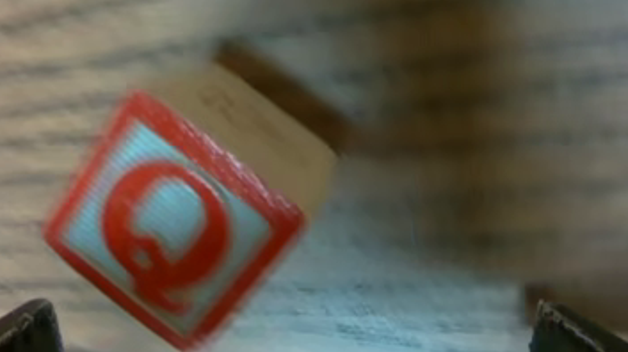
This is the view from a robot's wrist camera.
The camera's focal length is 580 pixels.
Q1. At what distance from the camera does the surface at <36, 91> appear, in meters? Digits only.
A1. 0.111

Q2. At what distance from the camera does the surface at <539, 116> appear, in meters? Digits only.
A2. 0.098

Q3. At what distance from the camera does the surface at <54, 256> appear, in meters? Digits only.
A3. 0.121

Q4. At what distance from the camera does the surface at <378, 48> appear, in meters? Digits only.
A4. 0.098

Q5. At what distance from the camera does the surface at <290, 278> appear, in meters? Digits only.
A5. 0.114

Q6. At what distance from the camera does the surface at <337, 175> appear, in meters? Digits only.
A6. 0.106

